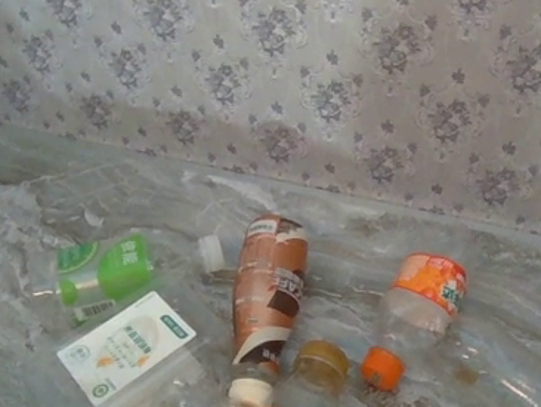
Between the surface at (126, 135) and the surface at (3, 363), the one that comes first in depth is the surface at (3, 363).
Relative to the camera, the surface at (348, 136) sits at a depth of 23 inches.
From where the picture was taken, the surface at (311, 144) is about 24 inches away.
